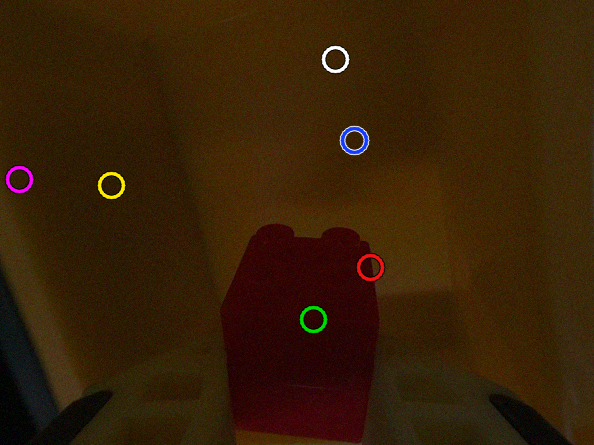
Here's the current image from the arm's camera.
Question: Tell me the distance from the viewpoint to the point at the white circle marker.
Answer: Around 12.6 centimetres.

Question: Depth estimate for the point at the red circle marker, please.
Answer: About 8.1 centimetres from the camera.

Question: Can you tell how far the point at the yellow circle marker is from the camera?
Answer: Roughly 10.8 centimetres from the viewpoint.

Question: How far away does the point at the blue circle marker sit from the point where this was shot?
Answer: 13.2 centimetres from the camera.

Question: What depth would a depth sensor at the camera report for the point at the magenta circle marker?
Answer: 8.1 centimetres or so.

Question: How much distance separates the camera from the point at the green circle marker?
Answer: It's 6.8 centimetres away.

